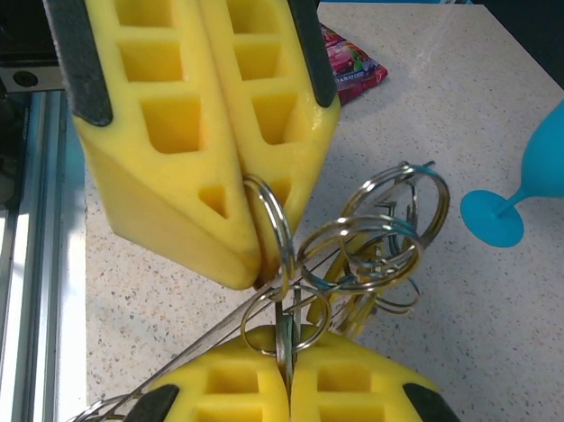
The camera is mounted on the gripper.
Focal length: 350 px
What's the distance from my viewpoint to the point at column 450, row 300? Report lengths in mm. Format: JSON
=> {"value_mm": 336}
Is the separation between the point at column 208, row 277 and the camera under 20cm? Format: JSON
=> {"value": true}
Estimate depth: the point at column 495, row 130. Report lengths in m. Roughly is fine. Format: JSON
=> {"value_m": 0.48}
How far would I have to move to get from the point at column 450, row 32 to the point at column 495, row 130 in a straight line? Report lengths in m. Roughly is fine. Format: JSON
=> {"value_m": 0.23}
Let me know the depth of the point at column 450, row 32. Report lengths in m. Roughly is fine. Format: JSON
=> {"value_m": 0.61}
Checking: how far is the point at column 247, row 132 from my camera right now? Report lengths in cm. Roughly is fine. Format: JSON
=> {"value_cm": 7}
